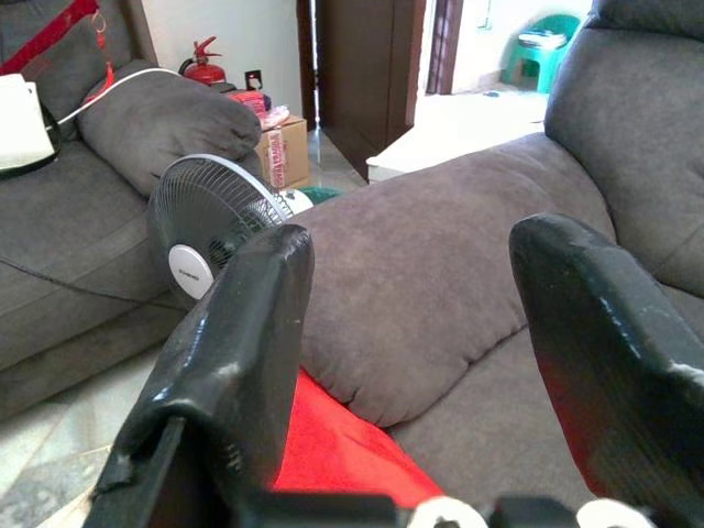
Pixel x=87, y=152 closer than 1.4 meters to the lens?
Yes.
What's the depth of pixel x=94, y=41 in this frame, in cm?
It's 108.1 centimeters away.
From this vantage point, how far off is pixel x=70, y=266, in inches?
It's roughly 31.3 inches from the lens.
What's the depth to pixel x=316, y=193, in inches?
47.6 inches.
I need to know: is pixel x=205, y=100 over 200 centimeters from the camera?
No.
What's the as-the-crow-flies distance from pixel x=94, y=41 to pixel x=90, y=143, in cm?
Just about 26.3 centimeters.
